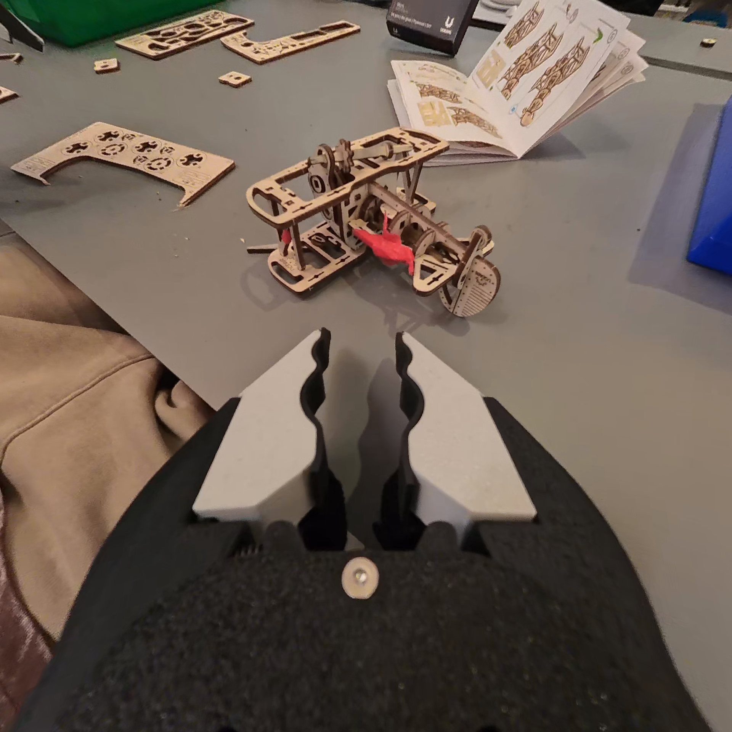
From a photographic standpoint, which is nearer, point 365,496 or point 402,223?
point 365,496

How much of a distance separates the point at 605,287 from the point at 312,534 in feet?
0.710

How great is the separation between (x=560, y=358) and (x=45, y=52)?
27.21 inches

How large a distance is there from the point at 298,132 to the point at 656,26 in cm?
53.0

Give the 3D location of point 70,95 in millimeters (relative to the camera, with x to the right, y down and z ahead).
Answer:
(-321, -294, 333)

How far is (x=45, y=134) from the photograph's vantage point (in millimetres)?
291

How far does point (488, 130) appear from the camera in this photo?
26.0 cm

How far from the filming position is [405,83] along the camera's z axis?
0.290 metres

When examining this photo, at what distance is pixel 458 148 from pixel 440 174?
0.077 feet

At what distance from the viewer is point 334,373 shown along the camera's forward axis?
0.163 metres

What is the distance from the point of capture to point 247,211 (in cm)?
23.1

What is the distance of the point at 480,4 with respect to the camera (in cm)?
46.0

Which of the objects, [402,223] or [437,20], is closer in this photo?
[402,223]

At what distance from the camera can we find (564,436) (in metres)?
0.144

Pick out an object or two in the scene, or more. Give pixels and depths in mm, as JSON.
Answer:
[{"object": "grey table", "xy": [554, 356], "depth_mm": 166}, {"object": "wooden biplane model", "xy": [368, 222], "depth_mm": 180}, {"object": "green bin", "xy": [98, 16], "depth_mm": 403}]

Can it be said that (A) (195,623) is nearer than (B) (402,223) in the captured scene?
Yes

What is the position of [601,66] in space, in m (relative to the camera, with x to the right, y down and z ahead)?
(0.170, -0.215, 0.221)

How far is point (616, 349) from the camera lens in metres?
0.167
